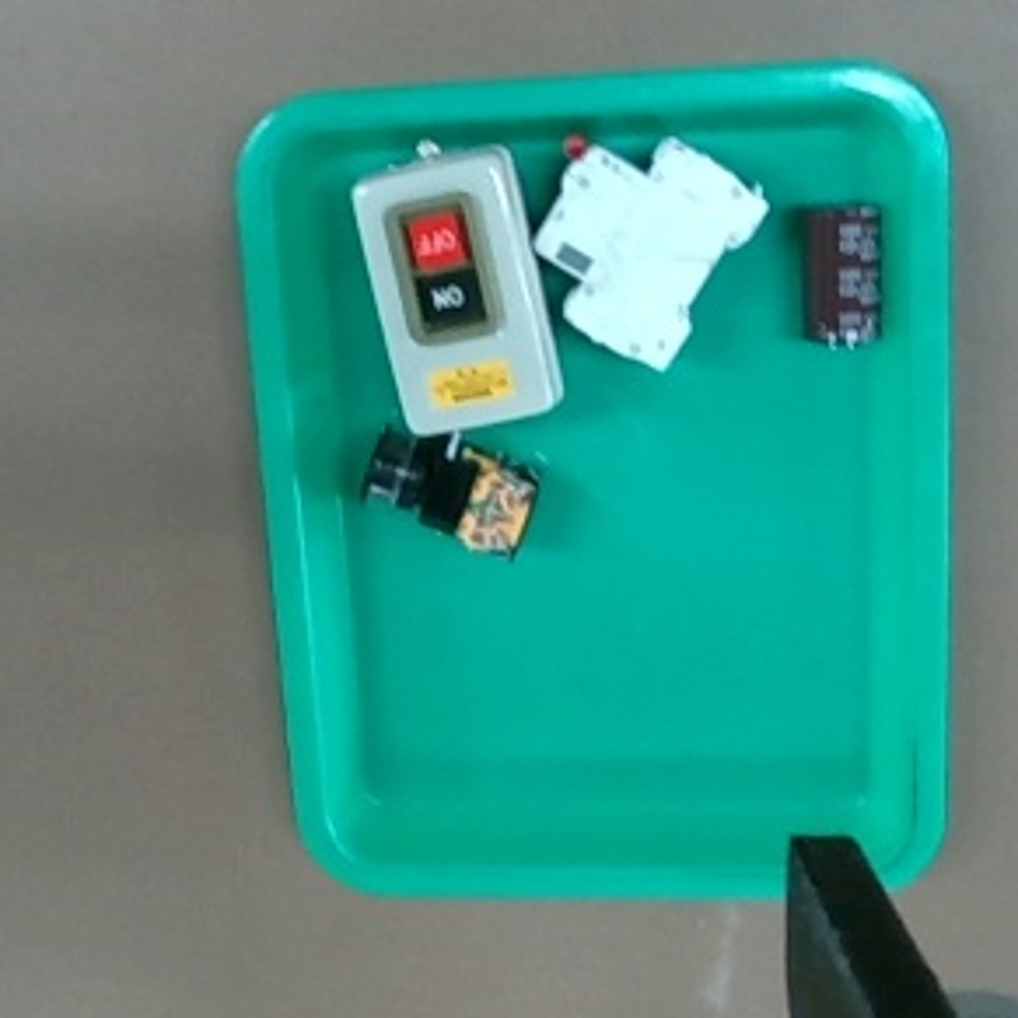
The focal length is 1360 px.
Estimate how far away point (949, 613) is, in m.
0.518
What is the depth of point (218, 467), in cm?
56.6
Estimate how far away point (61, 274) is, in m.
0.557
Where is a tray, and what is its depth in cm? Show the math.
Location: (697, 680)
Endpoints: (586, 79), (635, 893)
Size in the image = √((635 − 586)² + (893 − 79)²) = 815 px
Real size ≈ 32.8 cm
Depth = focal length × real size / size in the image = 1360 × 32.8 / 815 = 54.7 cm
